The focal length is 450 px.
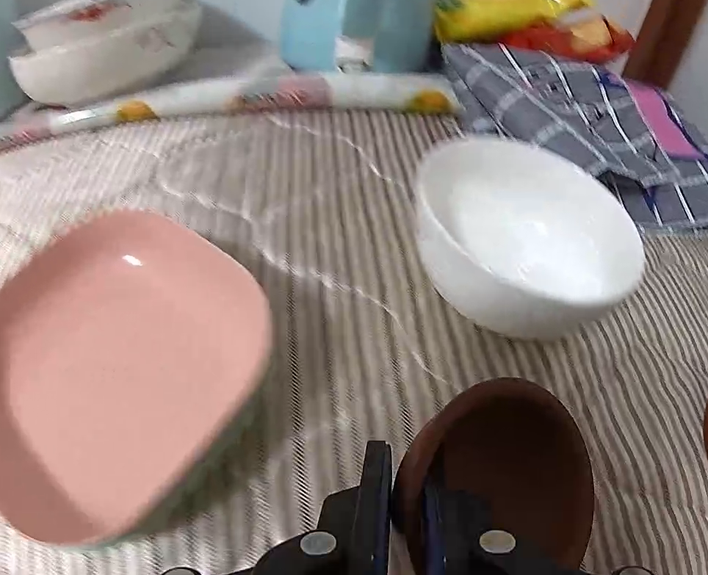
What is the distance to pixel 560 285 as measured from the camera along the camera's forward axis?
23.0 cm

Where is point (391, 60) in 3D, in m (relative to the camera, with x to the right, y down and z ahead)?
(0.029, -0.204, 0.368)

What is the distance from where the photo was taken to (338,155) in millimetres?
317

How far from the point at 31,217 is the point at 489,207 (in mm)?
308

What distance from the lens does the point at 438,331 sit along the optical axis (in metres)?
0.22

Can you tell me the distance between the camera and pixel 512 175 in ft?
0.81

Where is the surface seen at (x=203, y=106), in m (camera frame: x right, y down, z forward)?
(-0.123, -0.147, 0.331)

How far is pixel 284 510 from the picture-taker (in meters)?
0.16

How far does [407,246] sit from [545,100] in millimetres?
185

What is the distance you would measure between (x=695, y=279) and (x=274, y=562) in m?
0.35

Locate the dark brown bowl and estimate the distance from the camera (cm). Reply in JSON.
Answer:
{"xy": [502, 476], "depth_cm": 11.7}

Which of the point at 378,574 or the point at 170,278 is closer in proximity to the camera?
the point at 378,574

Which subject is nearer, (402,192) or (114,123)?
(402,192)

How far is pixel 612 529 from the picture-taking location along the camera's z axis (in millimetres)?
158

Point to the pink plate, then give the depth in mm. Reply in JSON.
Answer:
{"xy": [109, 366], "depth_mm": 186}

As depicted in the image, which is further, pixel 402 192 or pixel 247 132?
pixel 247 132

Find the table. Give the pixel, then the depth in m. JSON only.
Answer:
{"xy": [337, 241], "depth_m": 0.257}

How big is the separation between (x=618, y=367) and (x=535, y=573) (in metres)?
0.20

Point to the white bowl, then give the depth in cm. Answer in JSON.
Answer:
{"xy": [528, 241], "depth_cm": 24.5}

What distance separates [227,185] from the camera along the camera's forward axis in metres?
0.29

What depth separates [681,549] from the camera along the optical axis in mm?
149
